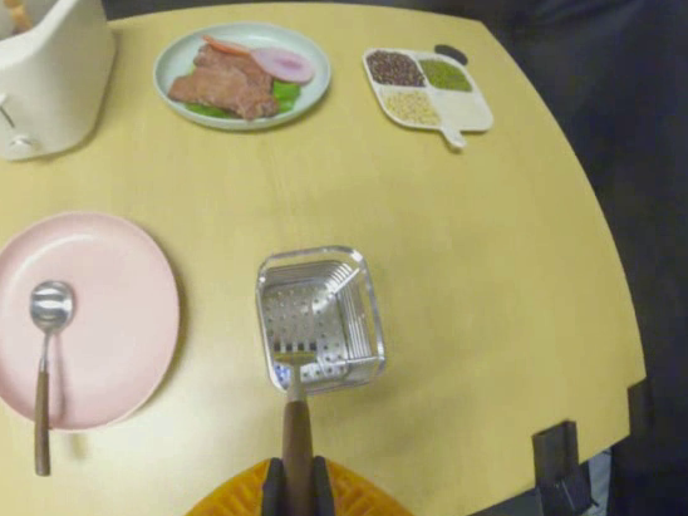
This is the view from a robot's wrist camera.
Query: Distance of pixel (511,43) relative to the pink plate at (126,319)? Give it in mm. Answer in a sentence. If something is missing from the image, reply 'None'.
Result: The distance of the pink plate at (126,319) from pixel (511,43) is about 906 mm.
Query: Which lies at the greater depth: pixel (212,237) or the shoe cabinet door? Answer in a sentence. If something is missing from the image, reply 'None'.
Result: None
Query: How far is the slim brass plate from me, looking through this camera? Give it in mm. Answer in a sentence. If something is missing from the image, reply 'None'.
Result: None
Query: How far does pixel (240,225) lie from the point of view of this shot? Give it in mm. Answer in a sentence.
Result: From the look of it, pixel (240,225) is 384 mm from the camera.
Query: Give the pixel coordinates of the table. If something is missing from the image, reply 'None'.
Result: (471,247)
